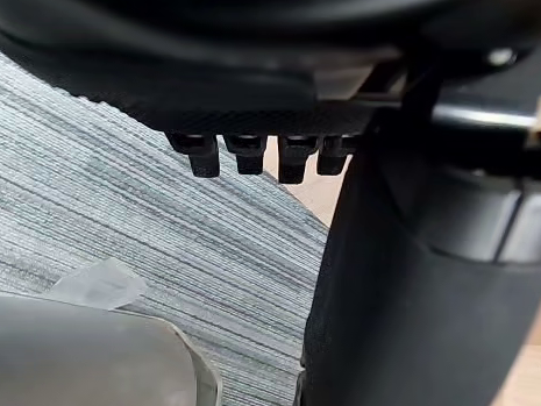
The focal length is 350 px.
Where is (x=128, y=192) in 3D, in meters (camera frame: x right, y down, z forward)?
(-0.199, -0.014, 0.492)

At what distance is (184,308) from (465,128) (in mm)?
490

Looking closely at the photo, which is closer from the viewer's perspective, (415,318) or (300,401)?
(415,318)

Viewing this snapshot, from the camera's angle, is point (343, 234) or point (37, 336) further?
point (37, 336)

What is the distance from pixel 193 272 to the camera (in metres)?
0.504

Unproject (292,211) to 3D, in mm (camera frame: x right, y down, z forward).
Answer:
(40, 15, 615)

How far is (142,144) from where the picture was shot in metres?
0.520

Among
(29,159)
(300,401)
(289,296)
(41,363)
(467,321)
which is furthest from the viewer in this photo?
(289,296)

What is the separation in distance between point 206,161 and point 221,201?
0.431 meters

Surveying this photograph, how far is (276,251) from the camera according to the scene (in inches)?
22.82

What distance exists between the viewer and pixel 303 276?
1.940 feet

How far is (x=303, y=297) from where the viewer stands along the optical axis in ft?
1.907

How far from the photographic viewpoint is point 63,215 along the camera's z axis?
17.58 inches

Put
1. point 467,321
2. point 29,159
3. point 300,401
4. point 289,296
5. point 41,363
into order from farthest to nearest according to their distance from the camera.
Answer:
point 289,296
point 29,159
point 41,363
point 300,401
point 467,321

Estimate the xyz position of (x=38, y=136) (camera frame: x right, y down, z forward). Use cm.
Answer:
(-29.8, -8.4, 46.0)

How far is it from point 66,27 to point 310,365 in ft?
0.230

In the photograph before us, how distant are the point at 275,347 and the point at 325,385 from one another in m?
0.510

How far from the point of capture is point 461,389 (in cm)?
5.1

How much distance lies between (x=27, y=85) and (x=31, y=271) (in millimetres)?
243

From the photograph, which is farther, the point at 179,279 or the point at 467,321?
the point at 179,279

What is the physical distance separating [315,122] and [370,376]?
0.046 metres

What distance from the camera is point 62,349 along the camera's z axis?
0.112 metres

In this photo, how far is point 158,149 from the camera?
53.0 cm
